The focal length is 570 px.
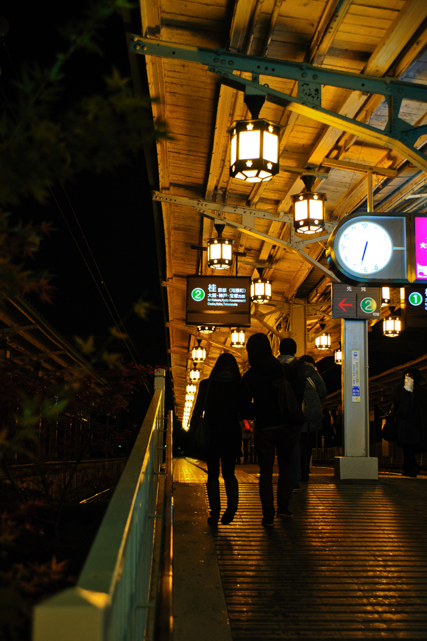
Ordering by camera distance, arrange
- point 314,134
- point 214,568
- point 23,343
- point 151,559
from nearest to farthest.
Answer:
point 151,559
point 214,568
point 314,134
point 23,343

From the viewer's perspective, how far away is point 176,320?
21.1 m

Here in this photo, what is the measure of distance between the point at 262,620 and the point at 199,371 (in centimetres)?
2251

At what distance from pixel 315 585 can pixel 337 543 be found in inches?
41.9

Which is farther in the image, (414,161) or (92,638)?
(414,161)

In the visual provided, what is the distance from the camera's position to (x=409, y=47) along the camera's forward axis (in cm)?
623

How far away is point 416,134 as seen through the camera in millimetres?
5609

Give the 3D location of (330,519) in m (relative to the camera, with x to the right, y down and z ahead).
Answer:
(1.27, 2.16, 6.14)

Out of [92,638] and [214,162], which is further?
[214,162]

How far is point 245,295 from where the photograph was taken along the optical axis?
482 inches

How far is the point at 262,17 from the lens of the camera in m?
6.40

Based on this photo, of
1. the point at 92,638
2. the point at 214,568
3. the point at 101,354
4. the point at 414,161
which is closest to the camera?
the point at 92,638

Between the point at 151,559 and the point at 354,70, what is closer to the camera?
the point at 151,559

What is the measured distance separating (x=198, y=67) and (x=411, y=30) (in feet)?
8.96

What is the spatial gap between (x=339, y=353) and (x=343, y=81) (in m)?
13.3

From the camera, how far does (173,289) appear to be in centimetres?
1747

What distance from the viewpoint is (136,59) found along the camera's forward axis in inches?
273

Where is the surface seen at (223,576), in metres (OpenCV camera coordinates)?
(0.08, 2.03, 4.47)

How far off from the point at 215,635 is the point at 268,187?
349 inches

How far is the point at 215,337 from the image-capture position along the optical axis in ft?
73.6

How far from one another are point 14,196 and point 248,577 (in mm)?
3639

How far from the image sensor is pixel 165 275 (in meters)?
16.1

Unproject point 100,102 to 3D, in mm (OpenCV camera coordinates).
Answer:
(-422, -812, 2113)
